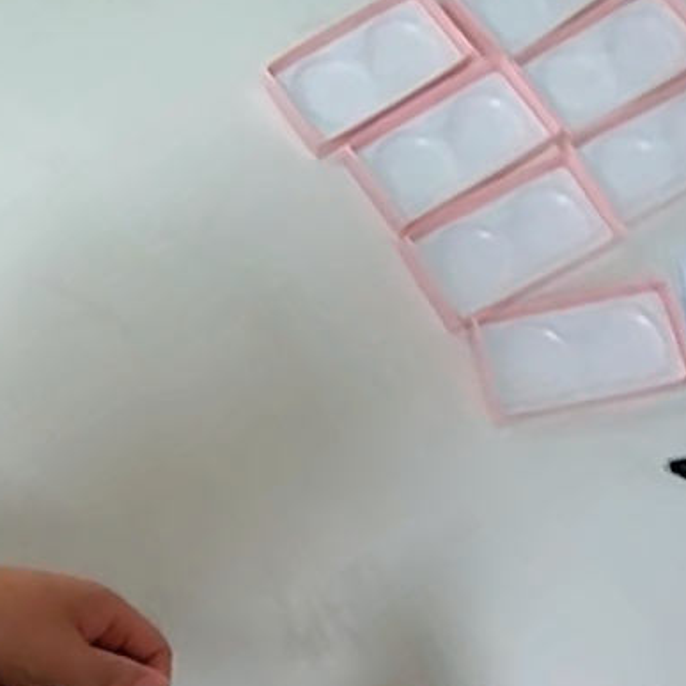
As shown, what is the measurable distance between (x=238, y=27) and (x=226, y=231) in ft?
0.540

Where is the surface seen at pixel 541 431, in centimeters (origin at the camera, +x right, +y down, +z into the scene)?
(13.7, 6.3, 71.4)

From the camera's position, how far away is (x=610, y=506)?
715mm

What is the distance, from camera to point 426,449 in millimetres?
713

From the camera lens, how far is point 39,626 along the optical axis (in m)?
0.460

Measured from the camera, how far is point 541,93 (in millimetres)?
788

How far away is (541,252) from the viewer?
2.455 feet

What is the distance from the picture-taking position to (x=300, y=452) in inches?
28.34

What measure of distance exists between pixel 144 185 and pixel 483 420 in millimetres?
304

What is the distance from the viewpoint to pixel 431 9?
0.793 metres

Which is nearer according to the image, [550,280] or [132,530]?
[132,530]

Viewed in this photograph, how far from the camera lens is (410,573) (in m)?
0.690

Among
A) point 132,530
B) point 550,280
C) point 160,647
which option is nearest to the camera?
point 160,647

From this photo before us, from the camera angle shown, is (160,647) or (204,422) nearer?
(160,647)

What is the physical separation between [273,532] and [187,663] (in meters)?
0.107

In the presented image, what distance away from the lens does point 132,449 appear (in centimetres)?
70.2

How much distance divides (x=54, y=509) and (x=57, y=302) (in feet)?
0.502

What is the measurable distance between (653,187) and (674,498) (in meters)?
0.232

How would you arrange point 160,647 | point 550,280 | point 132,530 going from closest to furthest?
point 160,647 → point 132,530 → point 550,280

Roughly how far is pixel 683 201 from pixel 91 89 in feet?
1.485

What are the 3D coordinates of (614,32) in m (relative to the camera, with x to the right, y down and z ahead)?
(0.210, -0.242, 0.819)

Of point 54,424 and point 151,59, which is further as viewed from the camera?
point 151,59

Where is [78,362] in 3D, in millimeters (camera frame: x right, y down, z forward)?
(-192, 14, 713)
